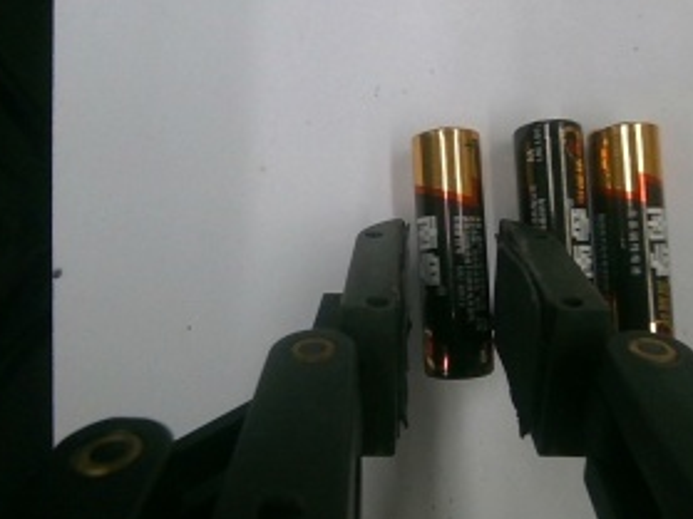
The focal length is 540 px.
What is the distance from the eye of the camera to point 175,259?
124 millimetres

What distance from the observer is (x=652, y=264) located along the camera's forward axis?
3.99 inches

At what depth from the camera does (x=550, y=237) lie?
98mm

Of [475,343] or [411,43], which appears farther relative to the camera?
[411,43]

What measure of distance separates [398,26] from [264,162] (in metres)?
0.043

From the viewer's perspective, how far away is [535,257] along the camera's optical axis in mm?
82

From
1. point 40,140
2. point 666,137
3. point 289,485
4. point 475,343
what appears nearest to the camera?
point 289,485

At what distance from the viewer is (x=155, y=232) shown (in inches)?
4.90

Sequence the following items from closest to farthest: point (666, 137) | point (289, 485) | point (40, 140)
1. point (289, 485)
2. point (666, 137)
3. point (40, 140)

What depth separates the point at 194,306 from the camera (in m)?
0.123

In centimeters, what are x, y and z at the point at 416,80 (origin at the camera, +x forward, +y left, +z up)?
(12.0, -1.6, 4.0)

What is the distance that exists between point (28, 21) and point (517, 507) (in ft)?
0.794

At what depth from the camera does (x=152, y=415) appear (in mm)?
123

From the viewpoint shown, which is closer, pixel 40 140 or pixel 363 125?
pixel 363 125

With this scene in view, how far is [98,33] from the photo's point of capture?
5.01 inches

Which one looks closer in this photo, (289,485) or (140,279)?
(289,485)

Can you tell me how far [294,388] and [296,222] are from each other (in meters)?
0.063

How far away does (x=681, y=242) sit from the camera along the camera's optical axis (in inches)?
4.48

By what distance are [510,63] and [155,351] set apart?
0.334 feet

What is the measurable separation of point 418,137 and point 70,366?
0.091m

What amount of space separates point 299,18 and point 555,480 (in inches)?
4.64

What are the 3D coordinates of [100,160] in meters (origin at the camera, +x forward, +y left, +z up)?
(0.126, 0.054, 0.022)

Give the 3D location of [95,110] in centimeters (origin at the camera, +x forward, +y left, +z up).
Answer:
(12.7, 5.5, 3.3)
